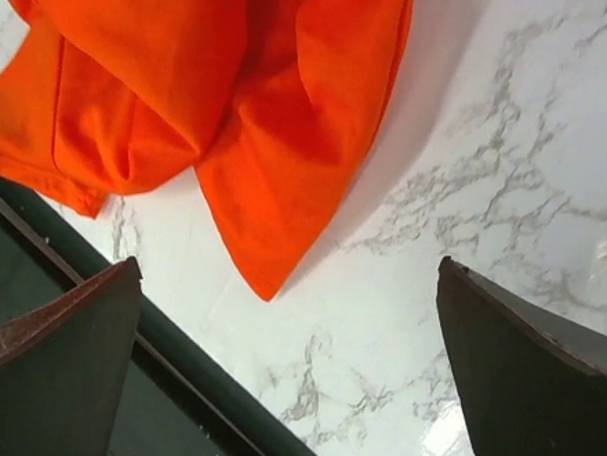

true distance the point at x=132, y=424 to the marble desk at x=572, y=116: 296mm
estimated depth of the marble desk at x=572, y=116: 220mm
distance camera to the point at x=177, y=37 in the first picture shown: 213mm
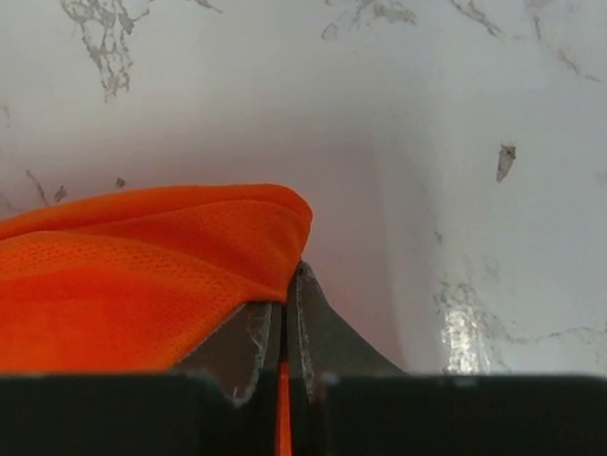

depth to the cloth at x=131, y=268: 147mm
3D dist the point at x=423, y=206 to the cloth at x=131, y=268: 100mm
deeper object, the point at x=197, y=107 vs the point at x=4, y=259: The point at x=197, y=107
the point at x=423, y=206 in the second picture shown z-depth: 189mm
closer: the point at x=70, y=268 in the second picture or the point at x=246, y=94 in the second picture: The point at x=70, y=268 in the second picture
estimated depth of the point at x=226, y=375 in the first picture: 309mm
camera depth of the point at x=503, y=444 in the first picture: 107mm
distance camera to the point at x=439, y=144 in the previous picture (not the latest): 244mm
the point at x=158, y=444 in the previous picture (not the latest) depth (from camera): 330mm
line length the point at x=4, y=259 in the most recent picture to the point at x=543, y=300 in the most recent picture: 170mm
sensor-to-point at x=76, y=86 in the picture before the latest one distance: 295mm
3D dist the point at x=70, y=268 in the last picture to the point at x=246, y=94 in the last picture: 89mm
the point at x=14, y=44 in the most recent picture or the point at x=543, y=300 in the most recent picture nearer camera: The point at x=543, y=300 in the most recent picture
